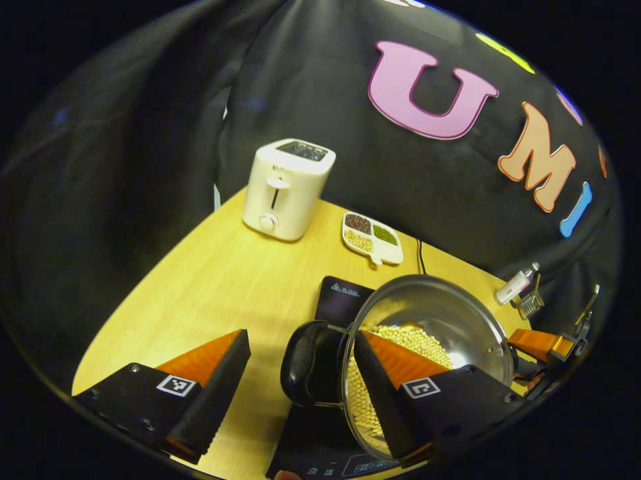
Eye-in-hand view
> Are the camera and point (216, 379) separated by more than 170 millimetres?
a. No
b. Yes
a
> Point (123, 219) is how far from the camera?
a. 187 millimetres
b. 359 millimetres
b
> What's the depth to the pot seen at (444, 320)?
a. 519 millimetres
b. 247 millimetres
b
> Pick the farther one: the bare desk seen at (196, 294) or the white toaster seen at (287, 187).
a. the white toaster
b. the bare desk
a
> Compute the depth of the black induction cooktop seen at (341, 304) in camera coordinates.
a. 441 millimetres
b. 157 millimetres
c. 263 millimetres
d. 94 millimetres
c
